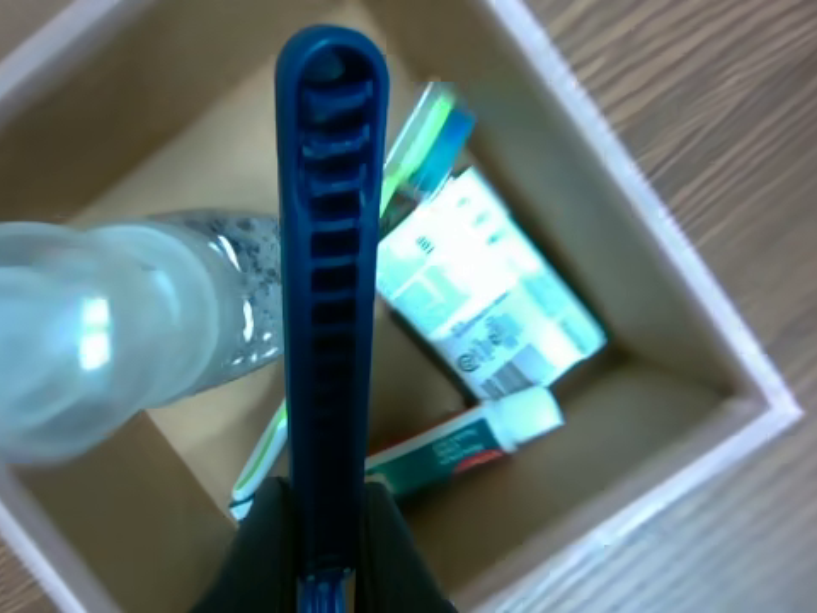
Question: Compared to 3 cm, is the white printed packet wider? (yes/no)
Answer: Yes.

Question: The white printed packet vs the dark blue ribbed handle, which is nearer the lens?
Answer: The dark blue ribbed handle.

Question: Please, the length of the white printed packet? I need it in cm. Roughly is fine.
Answer: 8 cm.

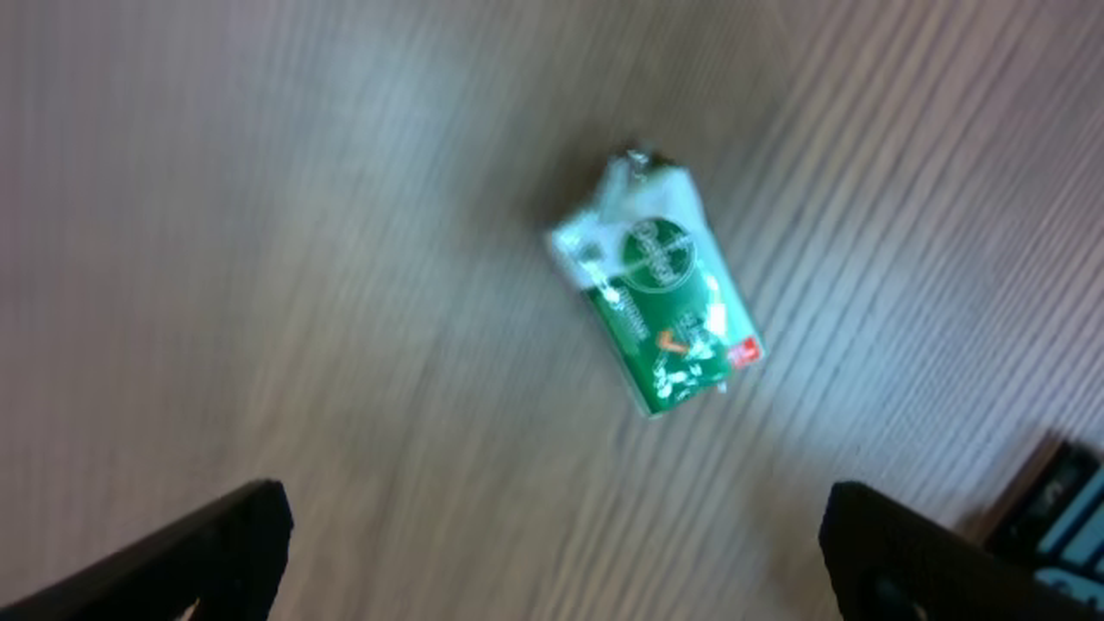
Question: Compared to 3.6 cm, is the green packet wider? (yes/no)
Answer: Yes.

Question: Please, the length of the green packet? I need it in cm. Roughly is fine.
Answer: 9 cm.

